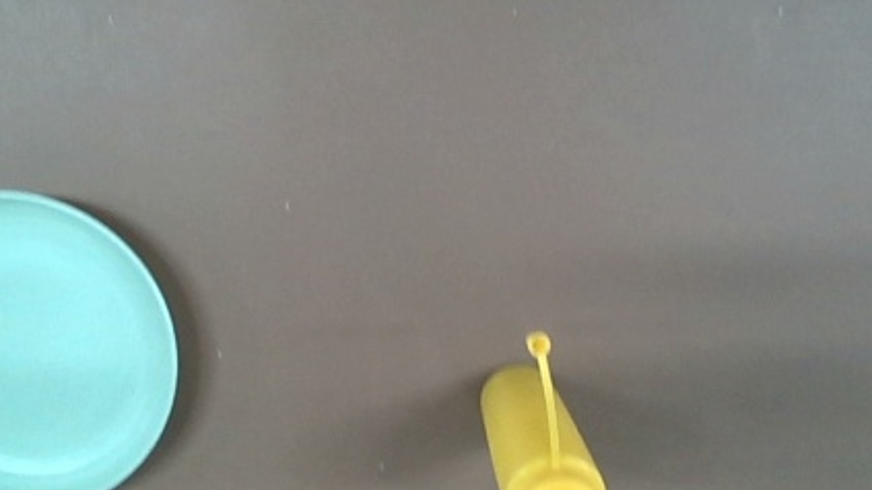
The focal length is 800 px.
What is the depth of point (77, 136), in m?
0.477
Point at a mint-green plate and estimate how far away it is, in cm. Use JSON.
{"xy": [11, 351], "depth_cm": 49.1}
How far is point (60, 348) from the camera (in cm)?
49.1
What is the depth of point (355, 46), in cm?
47.1
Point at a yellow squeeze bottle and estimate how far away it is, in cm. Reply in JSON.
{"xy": [551, 484], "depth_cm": 35.7}
